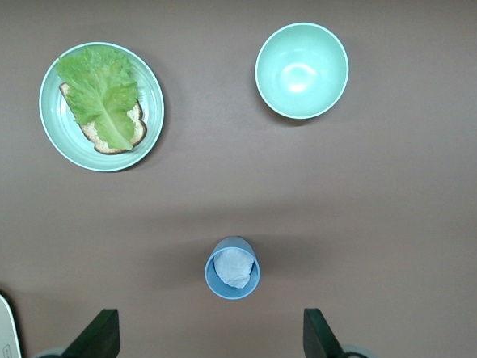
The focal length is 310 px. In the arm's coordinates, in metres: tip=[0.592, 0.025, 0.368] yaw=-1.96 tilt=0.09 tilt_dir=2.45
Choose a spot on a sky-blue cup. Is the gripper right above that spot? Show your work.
Sky-blue cup: pixel (217, 286)
Where the gripper would land: (231, 196)
Offset right in the image ≈ -0.020 m
Offset up in the image ≈ -0.123 m
Image right, in the arm's axes = (cos(yaw), sin(yaw)) = (cos(-1.96), sin(-1.96)) = (-0.379, -0.925)
Image up, in the arm's axes = (-sin(yaw), cos(yaw)) = (0.925, -0.379)
Move = offset right · image right + offset up · image up = -0.020 · (-0.379, -0.925) + (-0.123) · (0.925, -0.379) = (-0.106, 0.065) m
Goal = tip + move = (0.592, 0.025) + (-0.106, 0.065) = (0.486, 0.090) m
Distance to move = √((-0.106)² + 0.065²) = 0.124 m
Lined up (within 0.02 m)? 0.124 ≥ 0.02, so no
